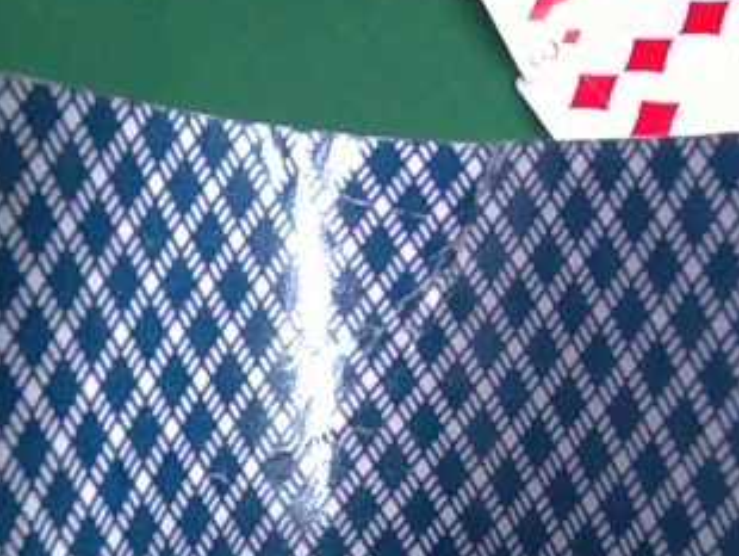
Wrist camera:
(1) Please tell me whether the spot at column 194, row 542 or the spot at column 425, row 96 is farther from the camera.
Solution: The spot at column 425, row 96
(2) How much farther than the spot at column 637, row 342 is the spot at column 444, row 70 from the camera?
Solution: Roughly 198 millimetres
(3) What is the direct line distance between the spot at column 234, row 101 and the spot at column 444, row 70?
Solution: Roughly 59 millimetres
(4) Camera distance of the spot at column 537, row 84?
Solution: Roughly 252 millimetres
